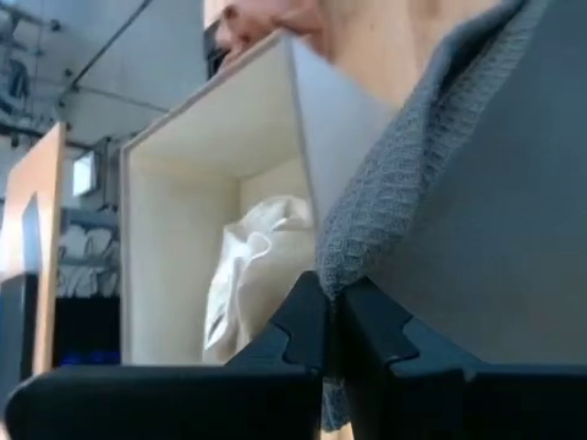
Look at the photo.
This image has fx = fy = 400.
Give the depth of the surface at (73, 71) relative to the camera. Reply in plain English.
Approximately 3.374 m.

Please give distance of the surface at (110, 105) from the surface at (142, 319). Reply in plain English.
Just about 2.968 m.

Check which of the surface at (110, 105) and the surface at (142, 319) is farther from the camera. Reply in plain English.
the surface at (110, 105)

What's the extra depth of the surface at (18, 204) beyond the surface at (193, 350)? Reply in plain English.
Around 1.255 m, I think.

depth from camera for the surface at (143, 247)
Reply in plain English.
Close to 0.484 m.

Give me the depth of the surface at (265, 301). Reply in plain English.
0.418 m.

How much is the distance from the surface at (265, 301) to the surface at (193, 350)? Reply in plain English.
Somewhere around 0.142 m.

